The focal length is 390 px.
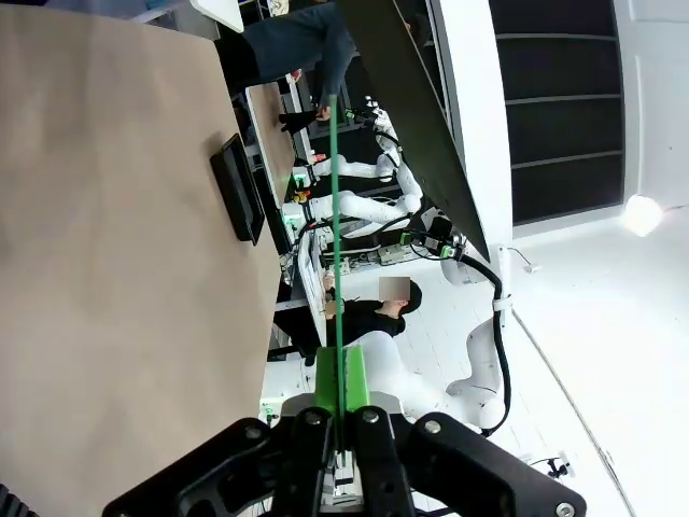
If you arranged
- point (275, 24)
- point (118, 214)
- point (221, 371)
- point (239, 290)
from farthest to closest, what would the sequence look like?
point (275, 24) → point (239, 290) → point (221, 371) → point (118, 214)

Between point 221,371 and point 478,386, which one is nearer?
point 221,371

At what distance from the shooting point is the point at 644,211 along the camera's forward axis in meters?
2.669

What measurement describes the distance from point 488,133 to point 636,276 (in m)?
2.443

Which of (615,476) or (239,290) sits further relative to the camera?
(615,476)

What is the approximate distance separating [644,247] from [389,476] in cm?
539.3

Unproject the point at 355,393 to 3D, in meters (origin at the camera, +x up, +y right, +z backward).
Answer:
(-0.043, 0.004, -0.125)

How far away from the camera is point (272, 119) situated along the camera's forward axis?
203.1cm

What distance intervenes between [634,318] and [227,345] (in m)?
3.989

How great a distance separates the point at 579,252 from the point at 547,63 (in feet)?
7.843

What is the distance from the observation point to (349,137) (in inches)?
173.00

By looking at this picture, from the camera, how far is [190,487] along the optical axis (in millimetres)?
79

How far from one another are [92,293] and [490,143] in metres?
4.772

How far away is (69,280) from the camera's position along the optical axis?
9.33 inches

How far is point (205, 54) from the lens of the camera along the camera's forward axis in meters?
0.647

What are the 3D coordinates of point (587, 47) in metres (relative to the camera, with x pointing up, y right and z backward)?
(2.772, 3.117, -3.760)

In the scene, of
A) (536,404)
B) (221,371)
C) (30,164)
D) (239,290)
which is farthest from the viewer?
(536,404)

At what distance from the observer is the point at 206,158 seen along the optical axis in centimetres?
58.7

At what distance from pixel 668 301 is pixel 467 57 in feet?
11.378

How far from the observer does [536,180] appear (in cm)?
466.3

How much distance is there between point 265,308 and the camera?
2.484ft

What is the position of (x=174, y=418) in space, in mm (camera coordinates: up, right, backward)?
(-151, -165, -338)

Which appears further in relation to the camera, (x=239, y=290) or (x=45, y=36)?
(x=239, y=290)
